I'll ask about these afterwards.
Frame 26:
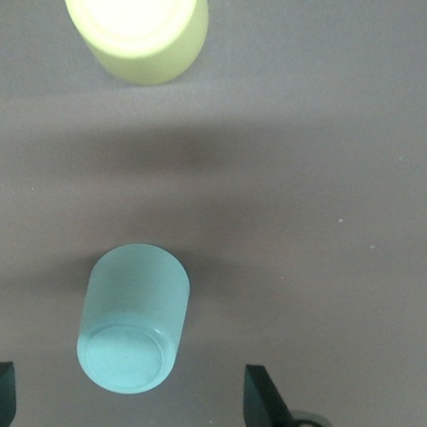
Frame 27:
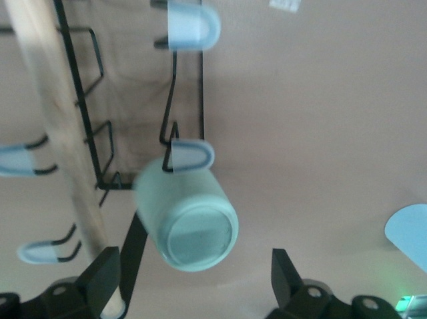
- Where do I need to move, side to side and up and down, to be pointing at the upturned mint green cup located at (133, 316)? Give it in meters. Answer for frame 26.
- 0.003 m to the left; 0.008 m up
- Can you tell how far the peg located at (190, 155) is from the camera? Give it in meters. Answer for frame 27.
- 0.149 m
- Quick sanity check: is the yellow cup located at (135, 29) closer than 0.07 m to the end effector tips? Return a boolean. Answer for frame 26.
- False
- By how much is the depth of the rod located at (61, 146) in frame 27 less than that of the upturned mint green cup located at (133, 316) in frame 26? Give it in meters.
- 0.098 m
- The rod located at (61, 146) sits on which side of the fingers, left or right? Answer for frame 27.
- Left
